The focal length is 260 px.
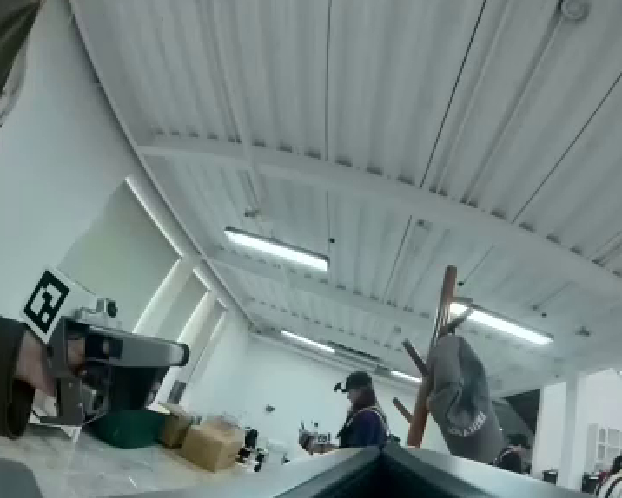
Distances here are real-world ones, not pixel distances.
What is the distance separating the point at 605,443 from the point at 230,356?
6.699 metres

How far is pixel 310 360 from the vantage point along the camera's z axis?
4824 millimetres

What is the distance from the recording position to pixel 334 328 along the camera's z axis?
4743 mm

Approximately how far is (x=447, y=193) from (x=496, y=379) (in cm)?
427.7

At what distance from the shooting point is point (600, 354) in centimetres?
179.4

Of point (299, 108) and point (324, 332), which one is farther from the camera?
point (324, 332)

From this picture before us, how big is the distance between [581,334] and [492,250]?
1.210m

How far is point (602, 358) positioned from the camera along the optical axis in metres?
1.744

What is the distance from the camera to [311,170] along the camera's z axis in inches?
79.40

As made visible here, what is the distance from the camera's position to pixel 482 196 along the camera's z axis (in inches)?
63.61

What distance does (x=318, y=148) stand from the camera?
2.017 m

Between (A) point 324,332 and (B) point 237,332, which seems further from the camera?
(B) point 237,332

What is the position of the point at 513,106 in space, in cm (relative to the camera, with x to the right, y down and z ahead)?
(101.2, -85.0, 113.1)

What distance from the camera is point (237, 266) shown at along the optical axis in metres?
3.933

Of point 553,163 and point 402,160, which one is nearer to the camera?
point 553,163

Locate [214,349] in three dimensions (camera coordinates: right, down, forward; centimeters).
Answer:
(-195.9, 186.9, 495.0)

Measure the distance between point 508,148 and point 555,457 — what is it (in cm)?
423.9
